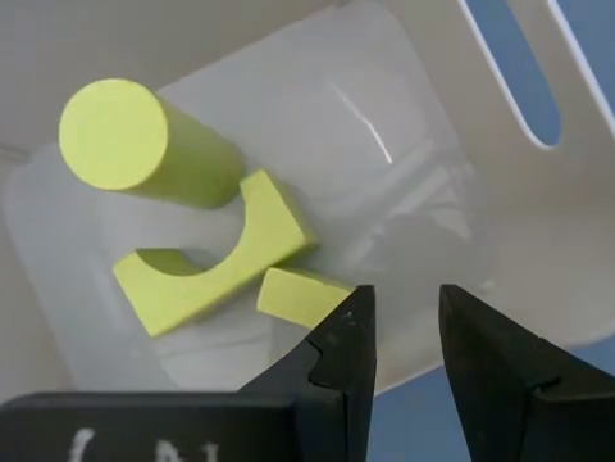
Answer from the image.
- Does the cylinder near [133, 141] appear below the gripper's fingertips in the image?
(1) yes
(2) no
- (2) no
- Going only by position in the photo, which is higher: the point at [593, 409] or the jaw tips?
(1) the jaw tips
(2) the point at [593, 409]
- (1) the jaw tips
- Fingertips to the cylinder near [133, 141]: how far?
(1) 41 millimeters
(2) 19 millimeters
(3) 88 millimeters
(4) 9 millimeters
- (3) 88 millimeters
